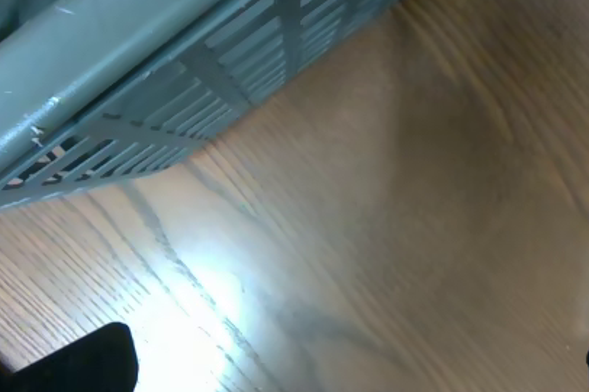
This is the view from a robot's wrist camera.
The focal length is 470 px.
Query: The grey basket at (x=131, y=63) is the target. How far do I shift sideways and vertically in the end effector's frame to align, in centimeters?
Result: left by 5.5 cm, then up by 4.9 cm
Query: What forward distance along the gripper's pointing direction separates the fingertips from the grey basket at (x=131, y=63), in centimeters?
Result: 4.5 cm
